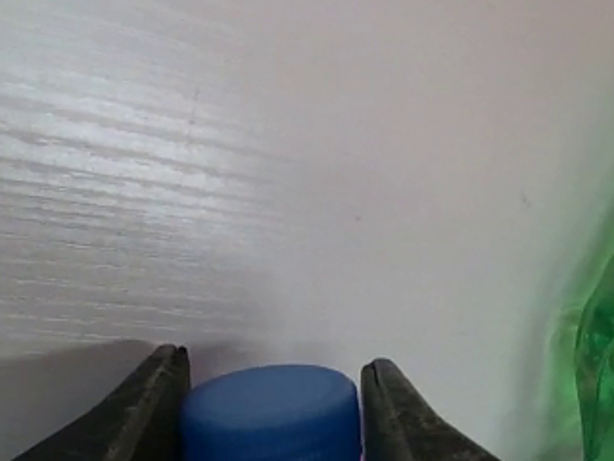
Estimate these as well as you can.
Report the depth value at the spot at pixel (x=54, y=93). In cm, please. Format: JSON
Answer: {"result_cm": 13.1}
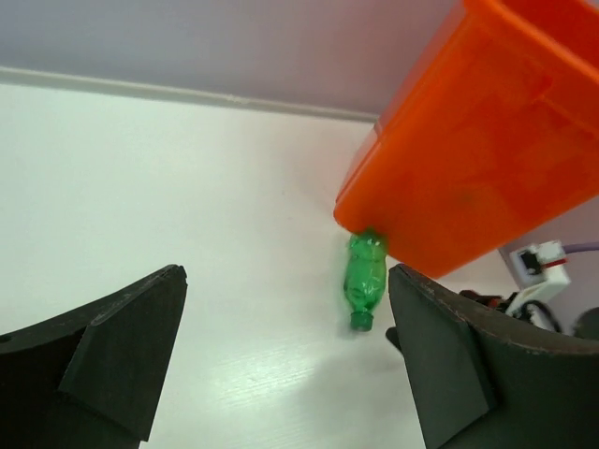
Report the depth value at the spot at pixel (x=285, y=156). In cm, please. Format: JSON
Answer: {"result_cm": 64.9}
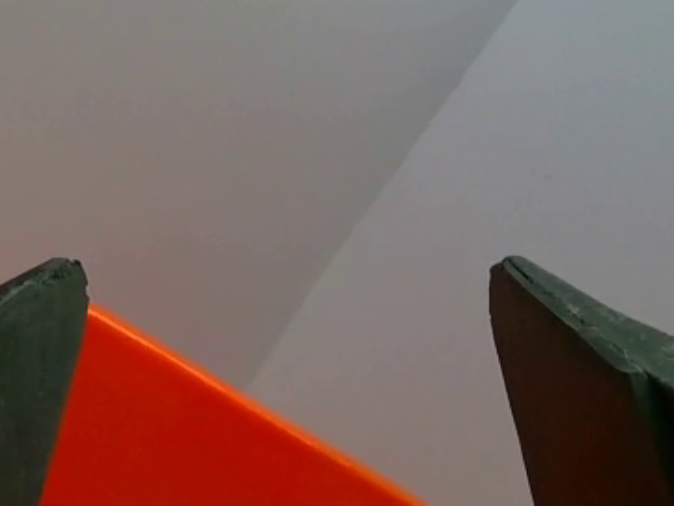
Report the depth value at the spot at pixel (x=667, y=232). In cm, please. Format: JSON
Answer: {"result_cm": 53.2}
